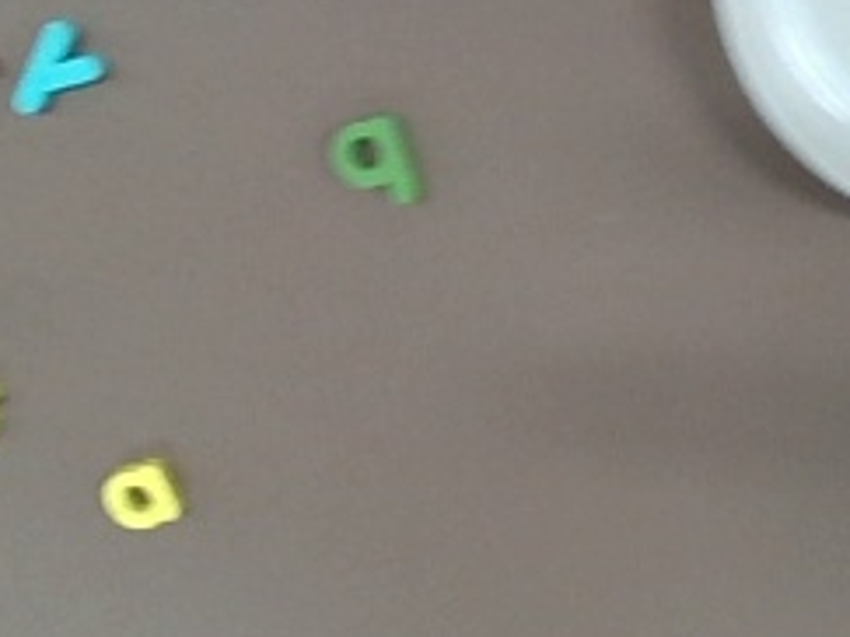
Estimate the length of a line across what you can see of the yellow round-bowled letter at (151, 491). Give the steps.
Actual size: about 3.3 cm
Edge pixels: (101, 509), (181, 482)
Size in pixels = sqrt((181 - 101)^2 + (509 - 482)^2) = 84 px
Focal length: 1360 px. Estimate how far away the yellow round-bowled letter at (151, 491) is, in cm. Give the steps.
Depth = focal length * actual size / size in pixels = 1360 * 3.3 / 84 = 53.4 cm
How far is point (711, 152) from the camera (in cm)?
47.1
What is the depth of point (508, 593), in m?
0.524
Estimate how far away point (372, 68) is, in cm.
46.9
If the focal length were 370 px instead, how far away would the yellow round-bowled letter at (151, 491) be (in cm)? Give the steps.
Depth = focal length * actual size / size in pixels = 370 * 3.3 / 84 = 14.5 cm
